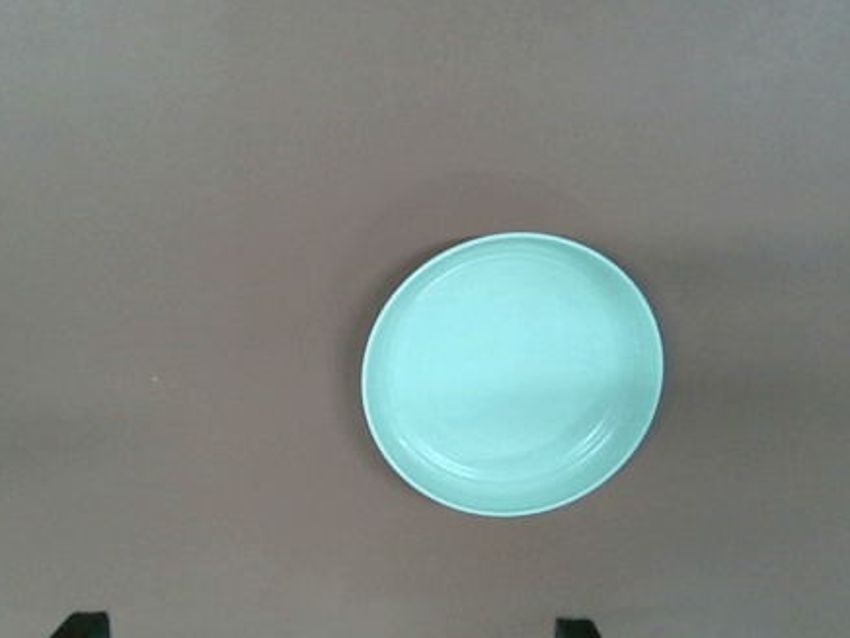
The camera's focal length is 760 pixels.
**For my lab report, what is the width of the green plate at pixel (511, 365)? Answer in centimeters.**
19.5 cm

**How far back from the lens is the green plate at pixel (511, 365)? Answer in centimeters.**
50.6 cm

